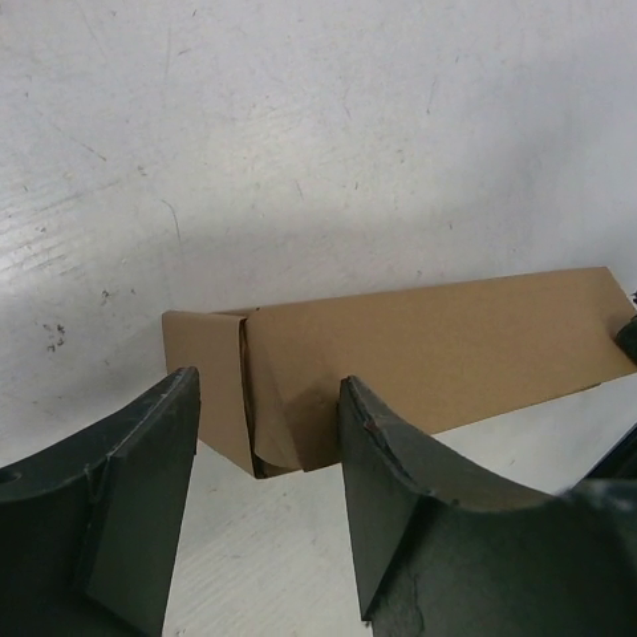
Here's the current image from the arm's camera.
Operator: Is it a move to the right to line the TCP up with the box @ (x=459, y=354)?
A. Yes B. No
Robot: A.
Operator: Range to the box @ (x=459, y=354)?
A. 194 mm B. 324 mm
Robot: A.
